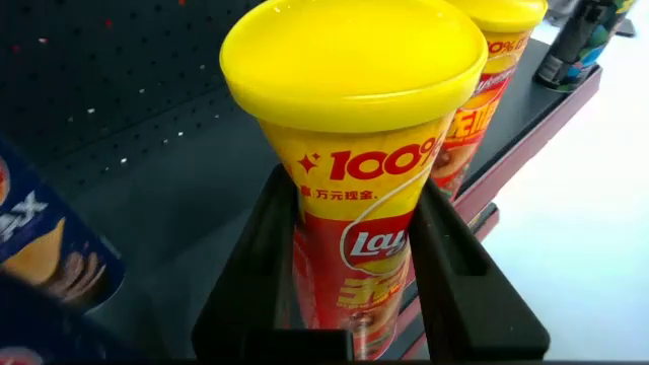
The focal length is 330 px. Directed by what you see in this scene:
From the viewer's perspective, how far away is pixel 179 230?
33.8 cm

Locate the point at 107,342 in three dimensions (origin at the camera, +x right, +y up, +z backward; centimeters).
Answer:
(-10.3, -7.1, -15.3)

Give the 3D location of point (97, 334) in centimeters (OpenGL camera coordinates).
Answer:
(-10.5, -6.5, -14.9)

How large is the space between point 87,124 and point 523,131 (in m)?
0.524

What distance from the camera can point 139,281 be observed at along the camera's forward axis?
30.1 centimetres

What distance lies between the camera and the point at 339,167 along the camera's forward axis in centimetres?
7.5

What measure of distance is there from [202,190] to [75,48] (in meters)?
0.177

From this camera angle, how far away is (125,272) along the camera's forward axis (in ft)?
1.009

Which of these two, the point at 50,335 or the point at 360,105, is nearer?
the point at 360,105

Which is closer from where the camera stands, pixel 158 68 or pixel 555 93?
pixel 158 68

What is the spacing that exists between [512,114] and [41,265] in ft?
1.773

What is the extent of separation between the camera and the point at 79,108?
330 mm

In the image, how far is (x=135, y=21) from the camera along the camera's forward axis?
322 millimetres

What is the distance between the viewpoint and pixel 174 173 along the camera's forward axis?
0.391m

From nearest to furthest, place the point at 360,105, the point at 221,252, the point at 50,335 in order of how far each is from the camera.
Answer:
the point at 360,105 → the point at 50,335 → the point at 221,252

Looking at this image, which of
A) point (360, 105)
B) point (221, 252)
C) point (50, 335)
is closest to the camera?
point (360, 105)

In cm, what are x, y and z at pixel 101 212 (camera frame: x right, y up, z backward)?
(-24.4, -2.3, -35.4)

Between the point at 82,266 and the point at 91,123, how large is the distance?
6.76 inches

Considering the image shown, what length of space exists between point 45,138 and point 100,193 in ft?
0.252

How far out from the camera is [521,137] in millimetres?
429

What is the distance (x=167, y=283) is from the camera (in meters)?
0.300

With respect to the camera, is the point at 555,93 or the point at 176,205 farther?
the point at 555,93

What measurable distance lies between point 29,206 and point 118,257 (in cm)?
11.2
